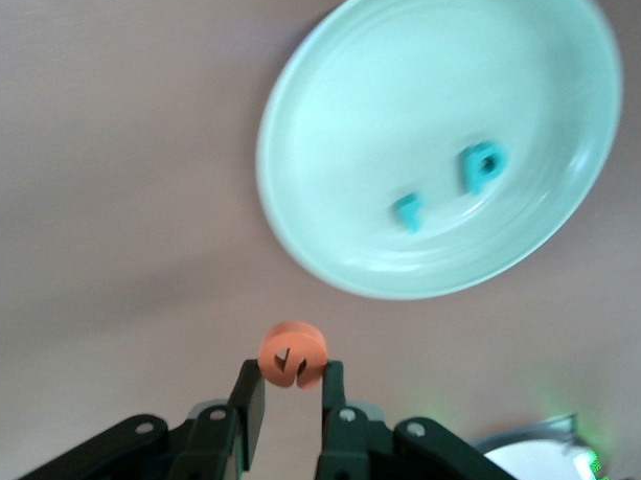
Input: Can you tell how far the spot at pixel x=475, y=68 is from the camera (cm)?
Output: The spot at pixel x=475, y=68 lies at roughly 21.7 cm from the camera.
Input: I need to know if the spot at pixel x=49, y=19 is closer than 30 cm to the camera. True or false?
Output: True.
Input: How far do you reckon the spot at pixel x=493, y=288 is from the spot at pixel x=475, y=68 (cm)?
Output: distance from the spot at pixel x=493, y=288 to the spot at pixel x=475, y=68 is roughly 17.6 cm
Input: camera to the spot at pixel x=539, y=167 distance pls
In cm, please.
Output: Along the camera's viewing axis, the spot at pixel x=539, y=167 is 24.9 cm out.
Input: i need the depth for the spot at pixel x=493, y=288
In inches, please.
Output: The range from the camera to the spot at pixel x=493, y=288 is 12.7 in.
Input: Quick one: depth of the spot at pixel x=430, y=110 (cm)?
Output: The distance from the camera to the spot at pixel x=430, y=110 is 22.8 cm.
